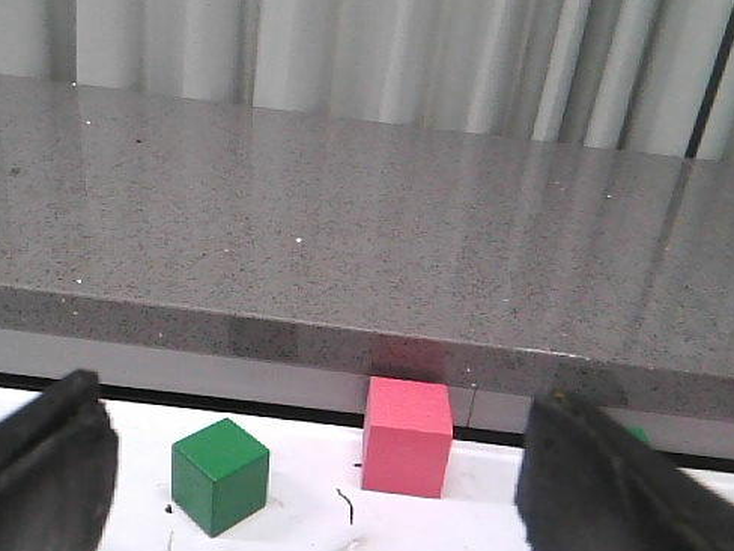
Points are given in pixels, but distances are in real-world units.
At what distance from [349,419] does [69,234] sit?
0.298 metres

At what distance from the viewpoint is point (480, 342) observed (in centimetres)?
57.6

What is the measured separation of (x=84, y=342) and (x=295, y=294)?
0.174 meters

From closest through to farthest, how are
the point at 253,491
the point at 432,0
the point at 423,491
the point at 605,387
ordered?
1. the point at 253,491
2. the point at 423,491
3. the point at 605,387
4. the point at 432,0

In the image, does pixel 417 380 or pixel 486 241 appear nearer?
pixel 417 380

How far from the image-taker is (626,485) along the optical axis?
8.6cm

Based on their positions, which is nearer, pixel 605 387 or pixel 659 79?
pixel 605 387

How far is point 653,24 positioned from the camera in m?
1.107

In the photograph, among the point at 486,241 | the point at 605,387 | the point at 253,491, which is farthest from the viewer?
the point at 486,241

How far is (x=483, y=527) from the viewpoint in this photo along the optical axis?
533mm

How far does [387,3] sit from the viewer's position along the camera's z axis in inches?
42.27

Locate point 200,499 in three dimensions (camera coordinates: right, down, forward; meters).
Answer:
(-0.110, 0.147, 0.485)

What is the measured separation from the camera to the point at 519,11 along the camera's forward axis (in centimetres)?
108.5

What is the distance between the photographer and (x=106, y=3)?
106.3 centimetres

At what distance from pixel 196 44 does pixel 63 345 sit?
644 mm

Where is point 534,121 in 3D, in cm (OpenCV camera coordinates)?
(26.0, -24.0, 116.0)

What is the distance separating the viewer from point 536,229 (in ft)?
2.638

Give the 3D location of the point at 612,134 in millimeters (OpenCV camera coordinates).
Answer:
(380, -218, 1165)

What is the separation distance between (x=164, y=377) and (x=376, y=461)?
0.633ft

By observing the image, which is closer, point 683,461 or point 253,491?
point 253,491

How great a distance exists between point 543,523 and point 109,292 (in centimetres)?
51.8

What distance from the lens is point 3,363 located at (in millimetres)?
601

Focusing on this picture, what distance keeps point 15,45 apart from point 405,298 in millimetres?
819
